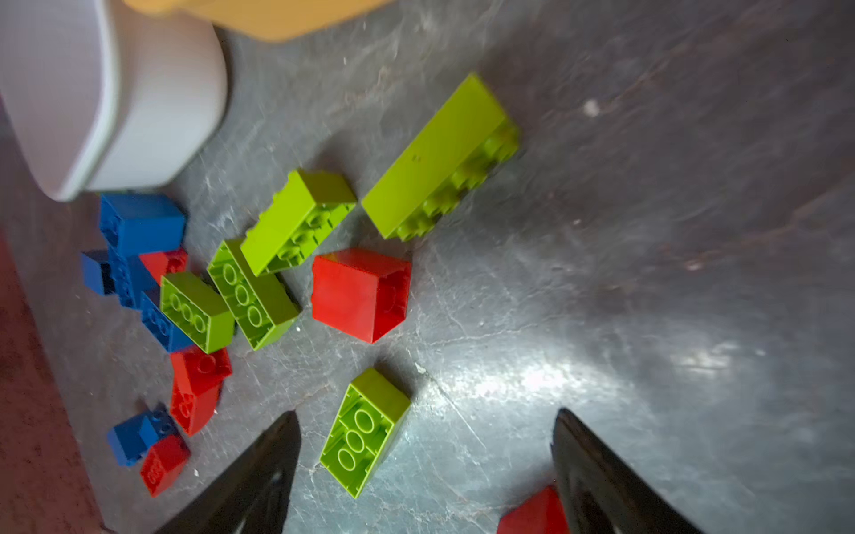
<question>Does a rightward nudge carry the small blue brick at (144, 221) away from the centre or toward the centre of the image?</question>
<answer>toward the centre</answer>
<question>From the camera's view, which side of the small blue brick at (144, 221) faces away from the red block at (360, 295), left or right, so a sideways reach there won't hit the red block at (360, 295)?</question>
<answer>left</answer>
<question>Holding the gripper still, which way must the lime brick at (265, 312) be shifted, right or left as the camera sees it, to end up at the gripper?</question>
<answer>right</answer>
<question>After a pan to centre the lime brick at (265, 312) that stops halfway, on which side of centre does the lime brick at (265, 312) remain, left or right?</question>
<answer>left</answer>
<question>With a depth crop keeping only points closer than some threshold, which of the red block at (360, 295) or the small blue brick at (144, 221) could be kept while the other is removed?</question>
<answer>the red block</answer>
